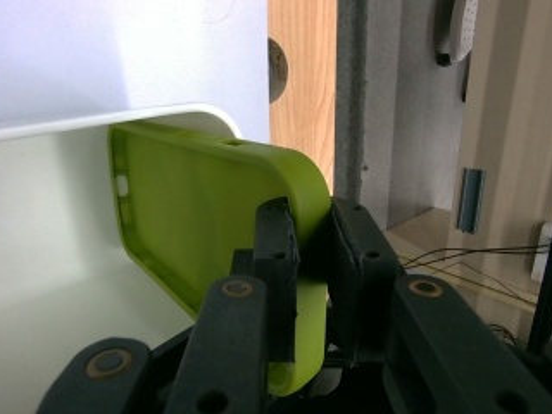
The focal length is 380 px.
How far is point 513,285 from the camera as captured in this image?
116.6 centimetres

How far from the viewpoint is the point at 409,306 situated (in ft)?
0.213

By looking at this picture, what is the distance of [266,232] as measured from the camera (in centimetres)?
8.7

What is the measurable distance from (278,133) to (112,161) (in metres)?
0.144

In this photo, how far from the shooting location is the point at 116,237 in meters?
0.220

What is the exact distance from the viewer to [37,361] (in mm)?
201

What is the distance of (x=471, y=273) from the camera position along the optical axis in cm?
125.3

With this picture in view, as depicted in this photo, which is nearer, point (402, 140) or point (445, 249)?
point (445, 249)

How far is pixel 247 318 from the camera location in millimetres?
63

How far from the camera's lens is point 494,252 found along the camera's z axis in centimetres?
118.5

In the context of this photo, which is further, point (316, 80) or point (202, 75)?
point (316, 80)

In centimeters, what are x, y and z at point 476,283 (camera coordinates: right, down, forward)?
(67.1, 25.7, 124.9)

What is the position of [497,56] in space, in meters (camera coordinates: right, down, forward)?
(0.639, -0.436, 1.075)

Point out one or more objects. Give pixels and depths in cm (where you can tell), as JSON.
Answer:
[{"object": "lime green phone case", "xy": [195, 225]}, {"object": "bin", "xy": [14, 259], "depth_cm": 18.6}]

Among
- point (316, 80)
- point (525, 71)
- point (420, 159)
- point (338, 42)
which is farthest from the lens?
point (420, 159)

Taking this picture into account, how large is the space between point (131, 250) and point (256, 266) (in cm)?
16.4

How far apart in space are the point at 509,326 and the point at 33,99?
141.3 centimetres

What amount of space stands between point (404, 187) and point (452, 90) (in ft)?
1.791
